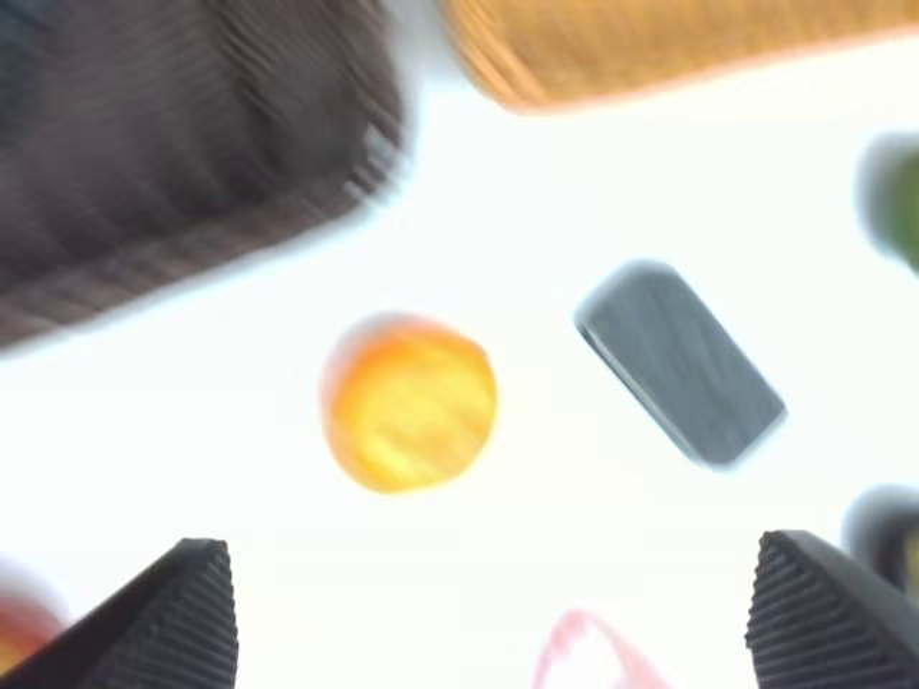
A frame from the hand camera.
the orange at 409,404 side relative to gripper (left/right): left
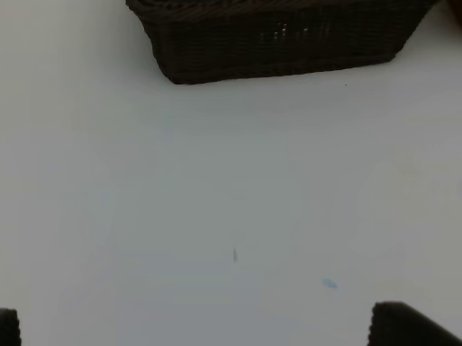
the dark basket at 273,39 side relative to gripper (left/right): right
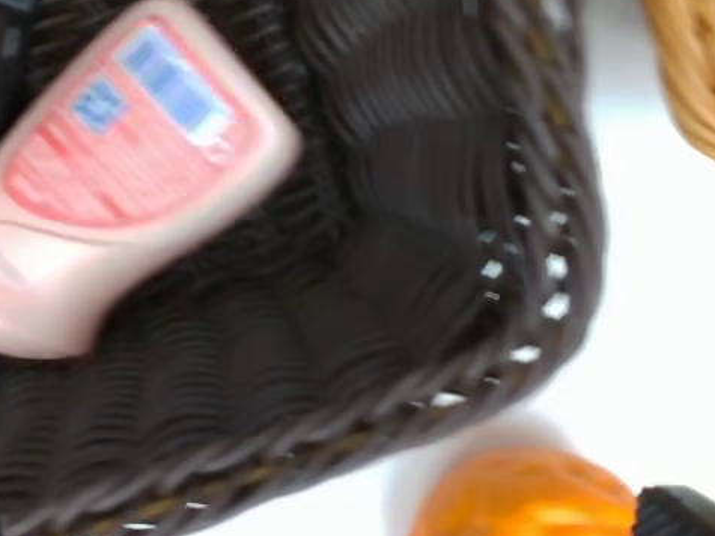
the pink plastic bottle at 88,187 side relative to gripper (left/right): left
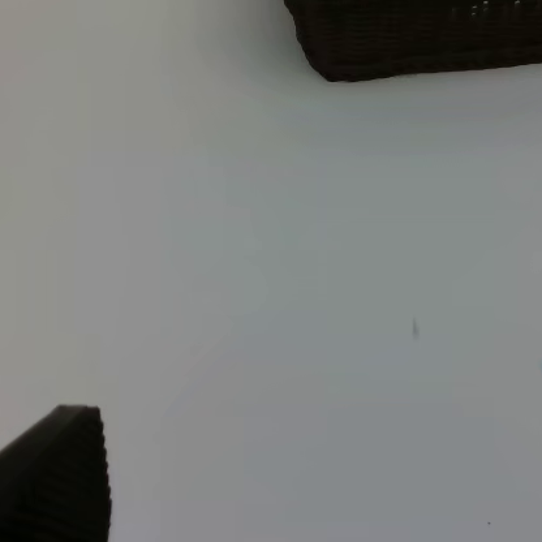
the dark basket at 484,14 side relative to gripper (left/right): right
